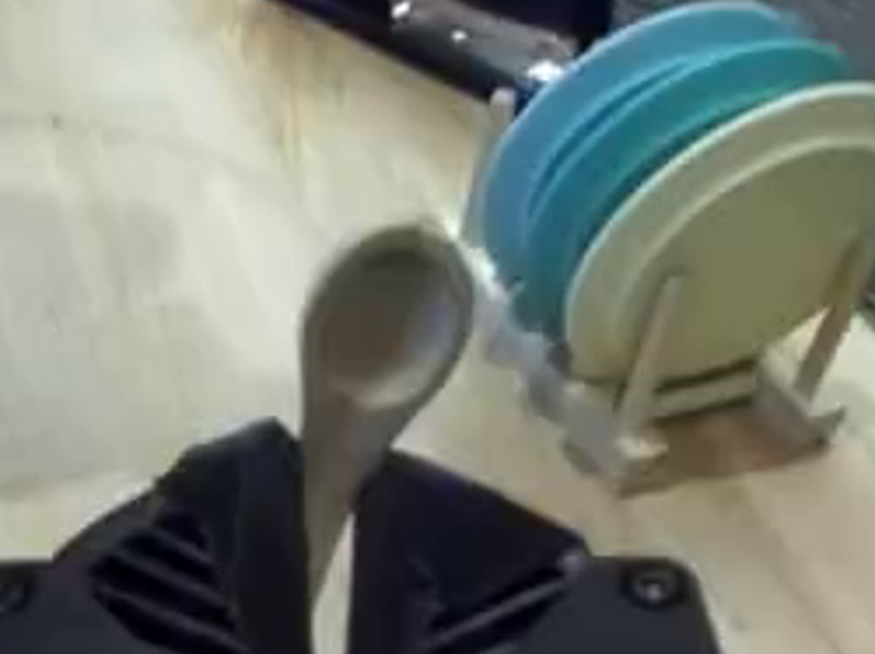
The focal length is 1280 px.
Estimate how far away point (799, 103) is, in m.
0.32
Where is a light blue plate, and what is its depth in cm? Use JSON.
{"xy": [642, 131], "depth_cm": 34.3}
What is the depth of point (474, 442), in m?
0.39
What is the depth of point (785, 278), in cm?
36.3
